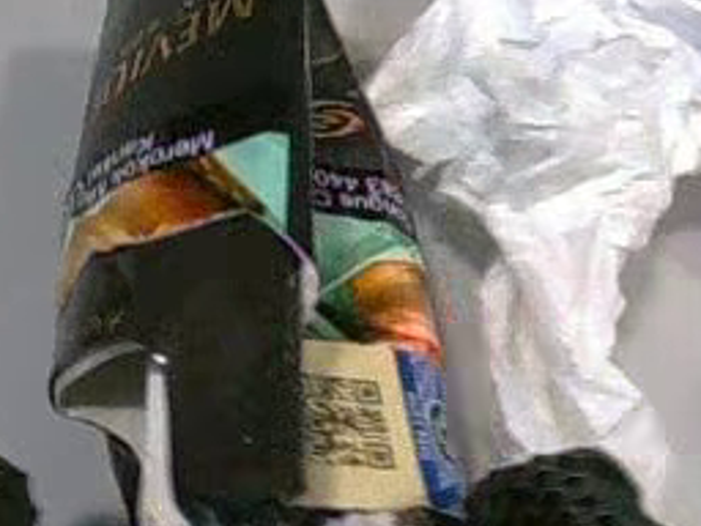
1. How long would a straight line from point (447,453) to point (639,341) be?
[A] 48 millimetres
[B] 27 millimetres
[A] 48 millimetres
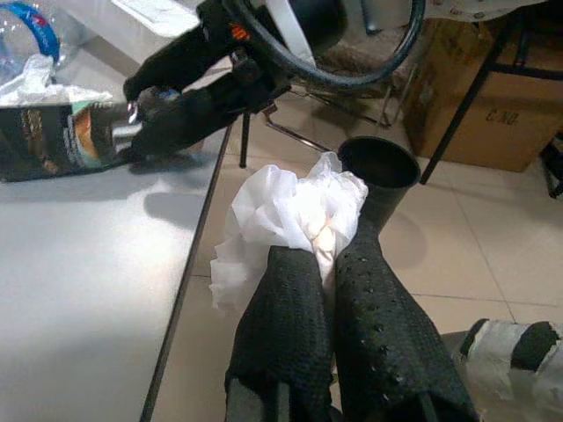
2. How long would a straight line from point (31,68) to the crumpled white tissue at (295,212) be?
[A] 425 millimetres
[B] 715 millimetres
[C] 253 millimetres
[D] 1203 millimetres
[C] 253 millimetres
